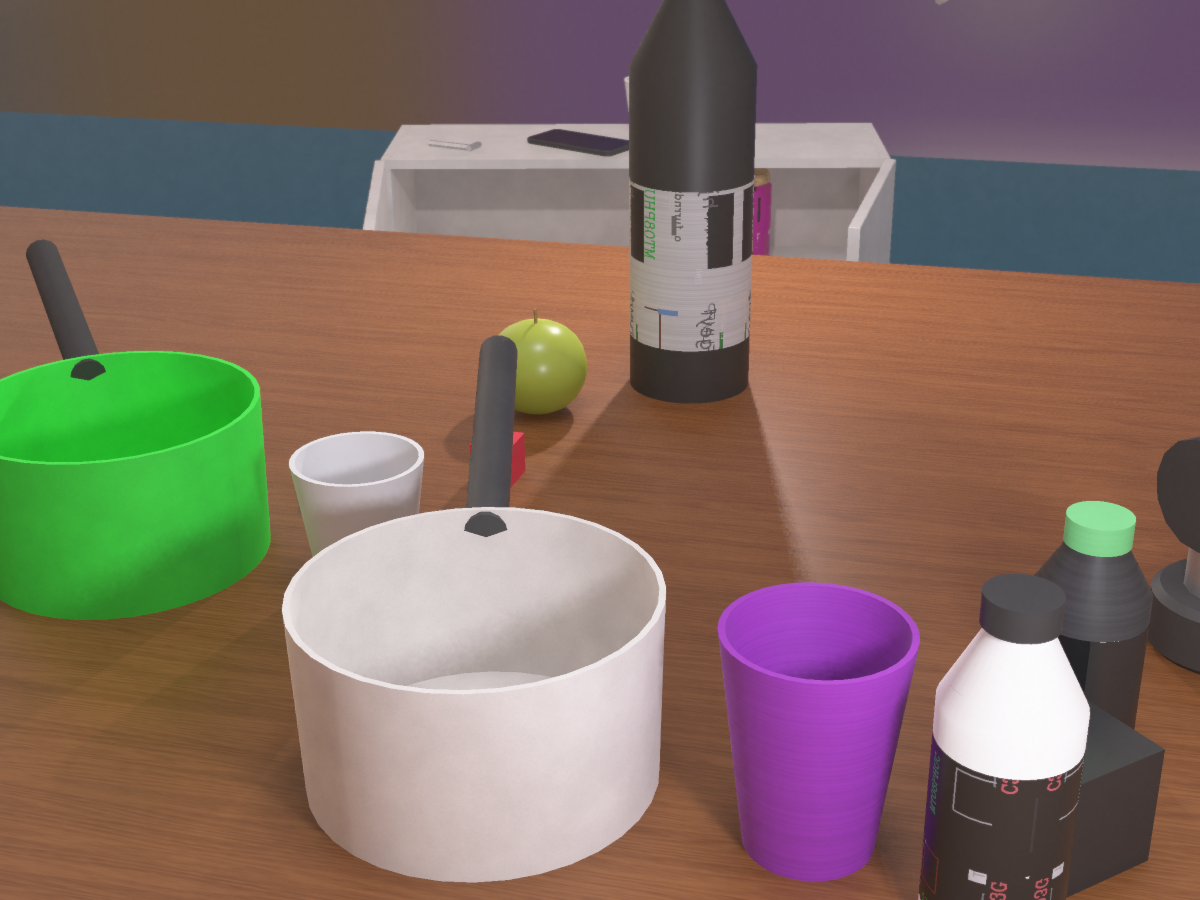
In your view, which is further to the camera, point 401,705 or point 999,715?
point 401,705

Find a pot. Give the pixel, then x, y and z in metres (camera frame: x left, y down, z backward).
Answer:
[132,505], at (0.250, 0.030, -0.875)

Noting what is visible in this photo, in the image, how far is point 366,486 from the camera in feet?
2.848

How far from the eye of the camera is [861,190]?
2.399 metres

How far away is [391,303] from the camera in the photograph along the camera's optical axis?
138.5 cm

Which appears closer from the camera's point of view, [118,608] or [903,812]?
[903,812]

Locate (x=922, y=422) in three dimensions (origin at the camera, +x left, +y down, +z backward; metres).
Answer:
(-0.225, -0.019, -1.139)

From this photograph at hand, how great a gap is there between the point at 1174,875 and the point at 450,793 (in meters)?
0.307

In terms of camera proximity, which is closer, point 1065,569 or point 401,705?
point 401,705

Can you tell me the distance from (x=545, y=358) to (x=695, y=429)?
0.377 ft

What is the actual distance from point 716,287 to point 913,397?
16.8cm

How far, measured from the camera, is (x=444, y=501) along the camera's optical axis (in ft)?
3.383

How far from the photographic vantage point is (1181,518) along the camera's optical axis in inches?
32.47

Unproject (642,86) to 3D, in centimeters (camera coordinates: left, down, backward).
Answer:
(-2.9, -24.5, -110.0)

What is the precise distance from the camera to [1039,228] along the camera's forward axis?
451.9 cm

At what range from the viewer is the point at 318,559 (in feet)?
2.488

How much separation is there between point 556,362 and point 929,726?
426mm

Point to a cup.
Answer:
(814, 728)

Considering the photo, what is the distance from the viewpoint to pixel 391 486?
34.47 inches
